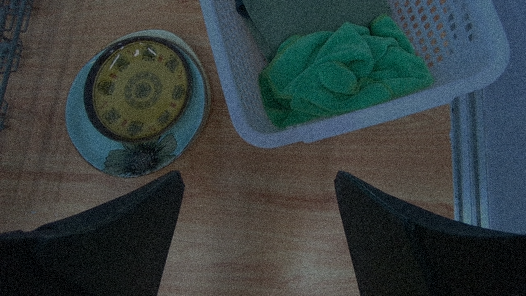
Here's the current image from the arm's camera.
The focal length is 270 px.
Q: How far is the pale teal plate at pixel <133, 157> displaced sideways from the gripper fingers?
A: Left: 0.17 meters.
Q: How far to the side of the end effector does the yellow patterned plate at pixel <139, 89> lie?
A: Left: 0.17 meters.
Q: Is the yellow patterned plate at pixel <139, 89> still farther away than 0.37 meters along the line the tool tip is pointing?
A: No.
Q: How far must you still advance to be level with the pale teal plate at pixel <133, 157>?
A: 0.13 meters.
